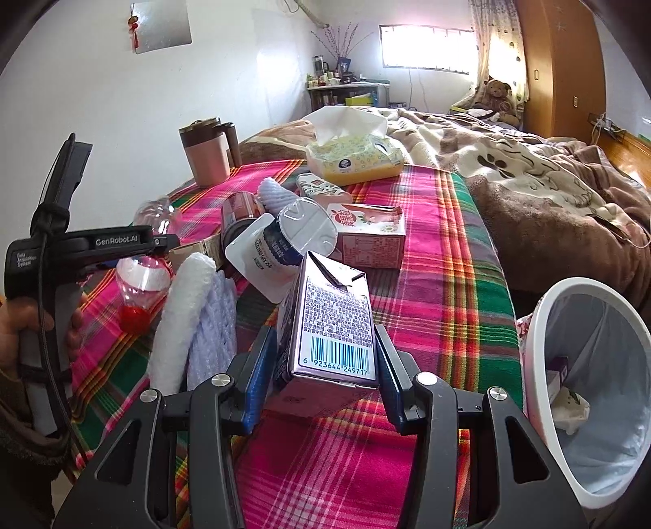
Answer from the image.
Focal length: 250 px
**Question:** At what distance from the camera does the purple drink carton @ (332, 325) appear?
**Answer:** 100 mm

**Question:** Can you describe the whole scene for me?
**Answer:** A table draped in a bright plaid cloth holds cartons, a tissue pack, a pink tumbler and other small items, with black gripper jaws around a carton in front. A hand at the left grips another black device, and a white bin with a liner stands at the right. Behind the table are a bed with a patterned blanket, a teddy bear and a bright window.

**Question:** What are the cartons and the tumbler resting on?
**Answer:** A table covered with a colourful plaid cloth

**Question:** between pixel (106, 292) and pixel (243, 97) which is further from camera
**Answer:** pixel (243, 97)

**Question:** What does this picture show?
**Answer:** A black gripper reaches toward a carton on a cluttered table covered with a plaid cloth in a bedroom, while a hand holds another device at the left.

